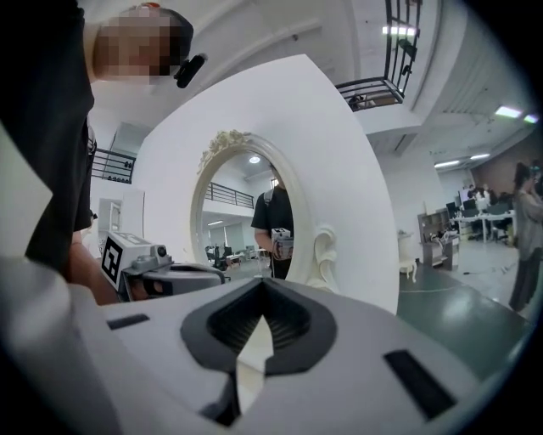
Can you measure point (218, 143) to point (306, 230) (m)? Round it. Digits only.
0.45
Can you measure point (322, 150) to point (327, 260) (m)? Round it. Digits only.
0.28
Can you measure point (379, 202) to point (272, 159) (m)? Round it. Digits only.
0.30
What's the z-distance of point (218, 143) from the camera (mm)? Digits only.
442
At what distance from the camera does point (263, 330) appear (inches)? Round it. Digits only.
13
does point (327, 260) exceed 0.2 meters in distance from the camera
Yep
